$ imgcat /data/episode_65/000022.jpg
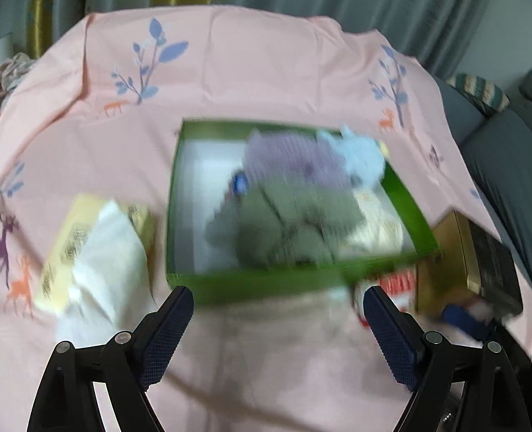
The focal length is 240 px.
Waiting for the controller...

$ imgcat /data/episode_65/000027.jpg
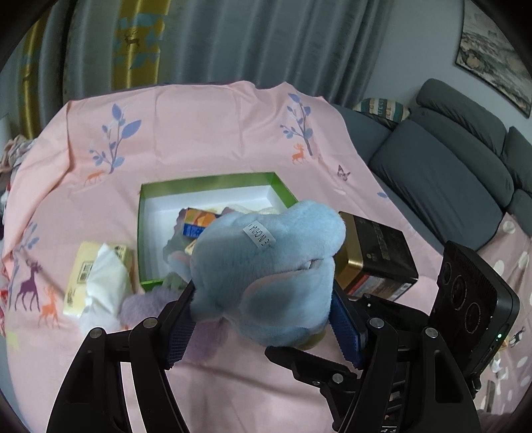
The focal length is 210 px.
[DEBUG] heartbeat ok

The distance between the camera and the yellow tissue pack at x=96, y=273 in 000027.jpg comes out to 192 mm.
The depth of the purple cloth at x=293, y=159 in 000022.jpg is 197 mm.
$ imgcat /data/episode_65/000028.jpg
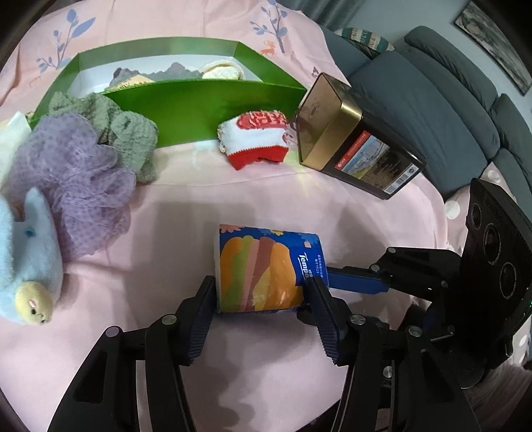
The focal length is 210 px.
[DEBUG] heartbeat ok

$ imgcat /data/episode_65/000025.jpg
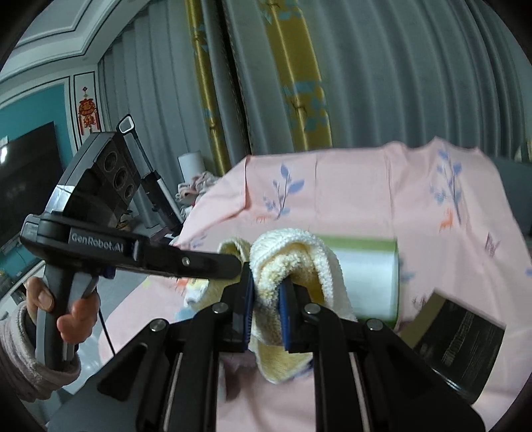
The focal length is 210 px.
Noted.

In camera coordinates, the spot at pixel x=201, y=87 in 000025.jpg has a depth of 1093 mm.
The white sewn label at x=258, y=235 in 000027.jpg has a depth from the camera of 88 mm.
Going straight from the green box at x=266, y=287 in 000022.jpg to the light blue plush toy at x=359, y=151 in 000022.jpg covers 183 mm.
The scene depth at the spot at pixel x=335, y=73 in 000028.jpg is 498 mm.
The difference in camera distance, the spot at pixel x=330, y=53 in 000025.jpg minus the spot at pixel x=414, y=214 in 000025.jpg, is 265 mm.
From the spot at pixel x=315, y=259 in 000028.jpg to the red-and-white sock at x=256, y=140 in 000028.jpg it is 117 mm.
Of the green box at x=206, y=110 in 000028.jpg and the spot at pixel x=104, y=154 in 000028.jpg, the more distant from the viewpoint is the green box at x=206, y=110 in 000028.jpg.
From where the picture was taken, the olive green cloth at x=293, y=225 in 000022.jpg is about 167 mm away.
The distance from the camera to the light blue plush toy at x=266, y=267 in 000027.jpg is 84 mm.
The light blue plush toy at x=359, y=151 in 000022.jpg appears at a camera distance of 252 mm.
